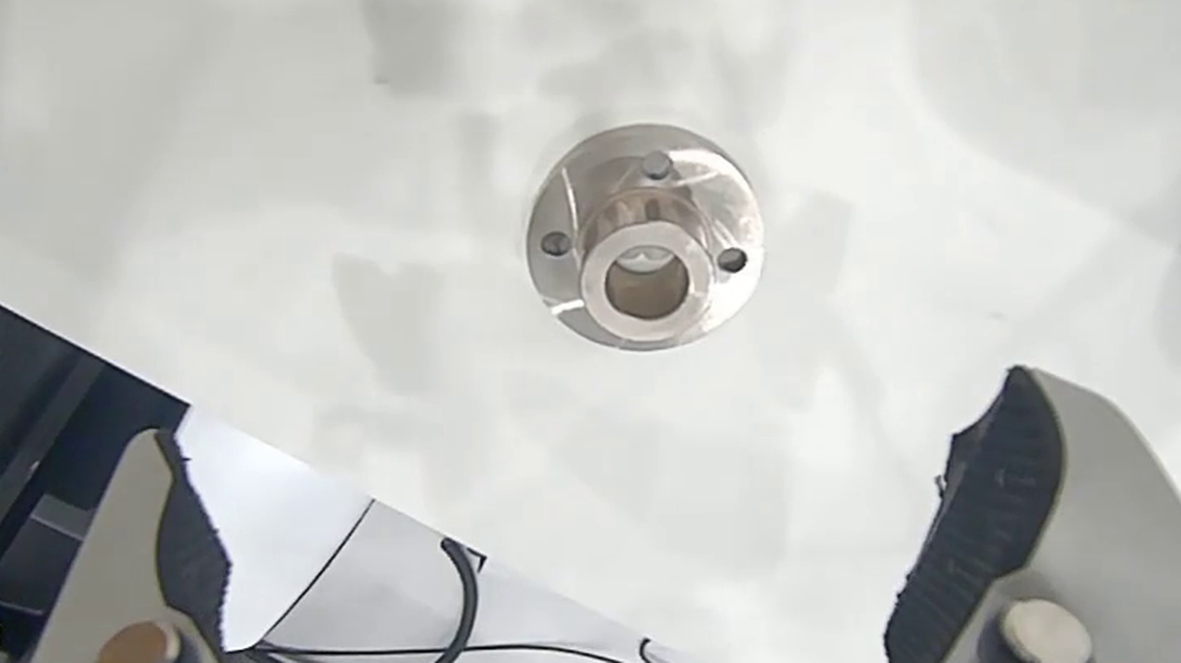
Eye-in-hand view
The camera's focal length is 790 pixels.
Does a 1 inch opening suffice to grasp the metal flanged bushing located at x=647, y=225 across its width?
No.

